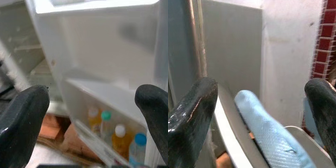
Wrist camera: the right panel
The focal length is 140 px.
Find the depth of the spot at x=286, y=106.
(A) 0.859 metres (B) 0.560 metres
A

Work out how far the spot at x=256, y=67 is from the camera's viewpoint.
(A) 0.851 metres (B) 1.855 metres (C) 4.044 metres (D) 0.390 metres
A

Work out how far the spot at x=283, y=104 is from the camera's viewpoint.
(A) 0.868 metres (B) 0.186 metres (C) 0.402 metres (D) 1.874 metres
A

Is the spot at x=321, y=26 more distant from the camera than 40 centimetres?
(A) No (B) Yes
B

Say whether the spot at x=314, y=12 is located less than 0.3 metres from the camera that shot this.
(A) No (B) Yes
A

